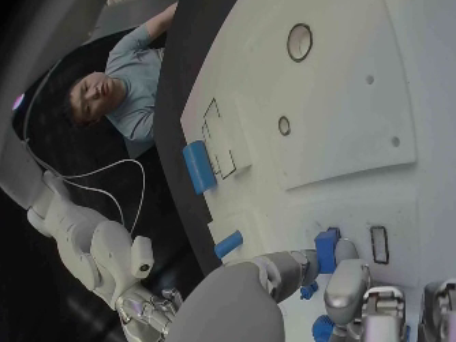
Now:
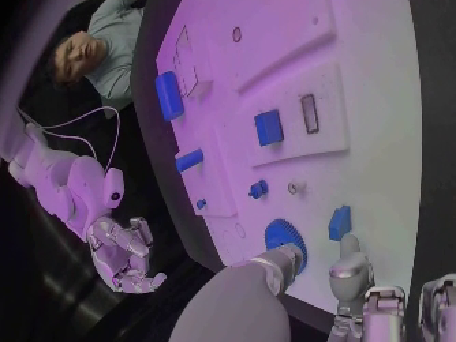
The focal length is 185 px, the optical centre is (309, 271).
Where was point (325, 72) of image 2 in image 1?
[402, 208]
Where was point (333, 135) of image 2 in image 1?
[403, 272]
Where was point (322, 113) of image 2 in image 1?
[394, 249]
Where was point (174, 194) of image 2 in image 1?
[203, 250]
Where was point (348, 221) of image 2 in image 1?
[406, 340]
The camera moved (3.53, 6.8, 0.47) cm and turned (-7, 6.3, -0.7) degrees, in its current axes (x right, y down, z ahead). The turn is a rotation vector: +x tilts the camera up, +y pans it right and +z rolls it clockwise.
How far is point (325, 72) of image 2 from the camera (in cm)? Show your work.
In image 1: (402, 208)
Lens distortion: too large to triangulate
Depth by eye ≈ 10.0 cm
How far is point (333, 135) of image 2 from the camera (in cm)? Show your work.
In image 1: (403, 272)
Lens distortion: too large to triangulate
Depth by eye ≈ 12.4 cm
